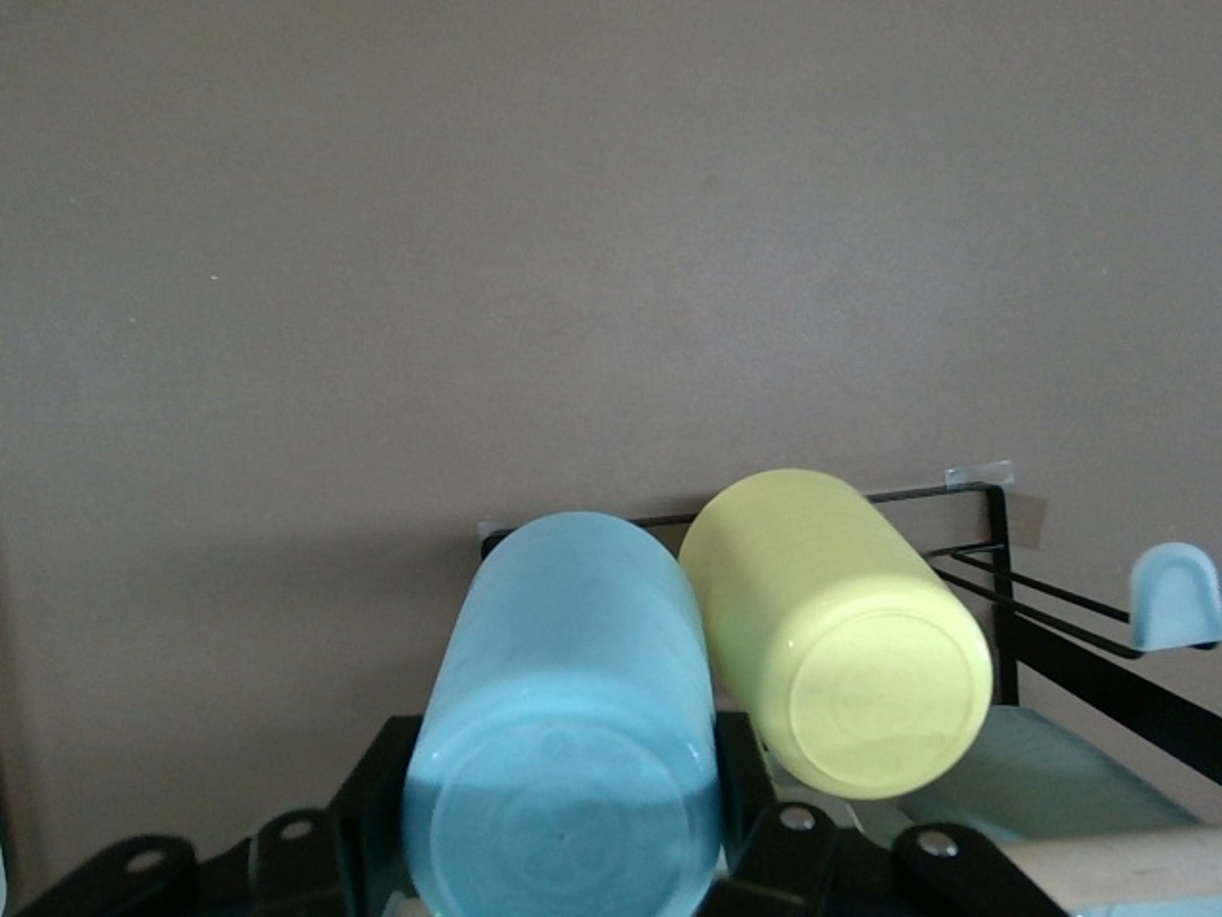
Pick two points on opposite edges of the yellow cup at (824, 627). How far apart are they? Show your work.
Actual span ≈ 9.8 cm
Endpoints: (716, 498), (944, 771)
Apparent span = √((944 − 716)² + (771 − 498)²) = 356 px
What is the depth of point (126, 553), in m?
0.330
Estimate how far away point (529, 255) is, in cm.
32.4
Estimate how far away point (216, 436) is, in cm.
32.7
